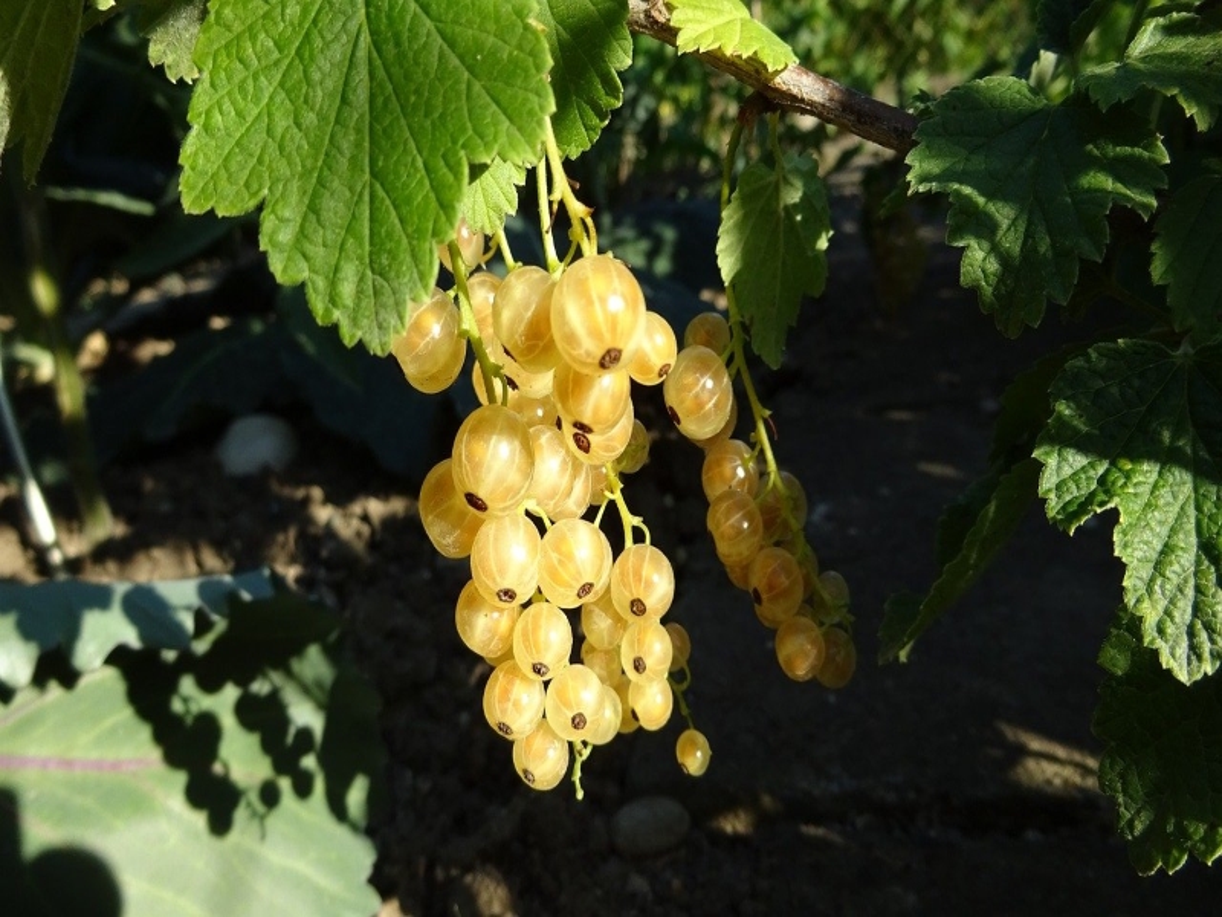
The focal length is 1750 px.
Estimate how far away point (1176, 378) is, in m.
0.195
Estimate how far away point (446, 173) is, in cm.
15.9
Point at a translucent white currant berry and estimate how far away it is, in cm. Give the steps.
Location: (598, 315)
Opposite edges: (596, 373), (599, 255)
Size in the image = sqrt((599 - 596)**2 + (373 - 255)**2) = 118 px
Actual size ~ 1.1 cm
Distance = focal length * actual size / size in the image = 1750 * 1.1 / 118 = 16.3 cm
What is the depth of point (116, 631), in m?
0.297
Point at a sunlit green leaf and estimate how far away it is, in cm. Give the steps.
Location: (775, 248)
Opposite edges: (764, 361), (787, 156)
Size in the image = sqrt((787 - 764)**2 + (361 - 156)**2) = 206 px
Actual size ~ 2.5 cm
Distance = focal length * actual size / size in the image = 1750 * 2.5 / 206 = 21.2 cm
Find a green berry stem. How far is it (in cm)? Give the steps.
Location: (472, 326)
Opposite edges: (448, 245), (503, 404)
Size in the image = sqrt((503 - 448)**2 + (404 - 245)**2) = 168 px
Actual size ~ 1.6 cm
Distance = focal length * actual size / size in the image = 1750 * 1.6 / 168 = 16.7 cm
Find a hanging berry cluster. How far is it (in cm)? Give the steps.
Location: (576, 474)
Opposite edges: (549, 144), (686, 772)
Size in the image = sqrt((686 - 549)**2 + (772 - 144)**2) = 643 px
Actual size ~ 7.1 cm
Distance = focal length * actual size / size in the image = 1750 * 7.1 / 643 = 19.3 cm
